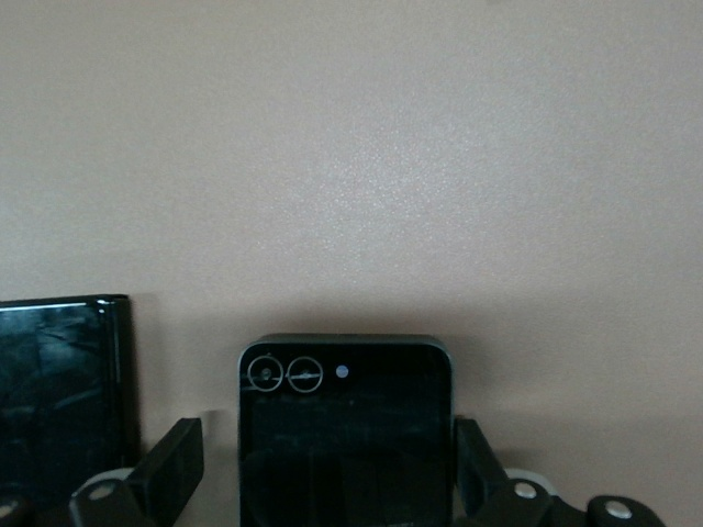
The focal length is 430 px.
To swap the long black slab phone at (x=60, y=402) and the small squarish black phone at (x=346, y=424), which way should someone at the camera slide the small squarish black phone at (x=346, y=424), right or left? Left.
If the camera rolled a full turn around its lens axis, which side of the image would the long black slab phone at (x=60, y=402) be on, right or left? Left.
